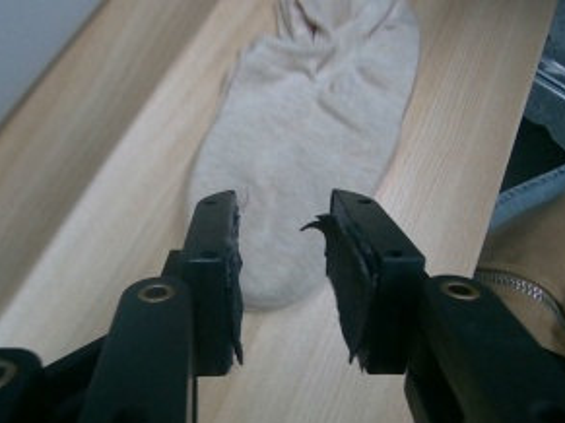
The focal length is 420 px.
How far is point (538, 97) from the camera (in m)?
1.18
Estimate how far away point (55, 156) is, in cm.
18.0
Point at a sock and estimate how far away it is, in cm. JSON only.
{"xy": [309, 125], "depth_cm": 20.5}
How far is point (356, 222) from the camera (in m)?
0.10
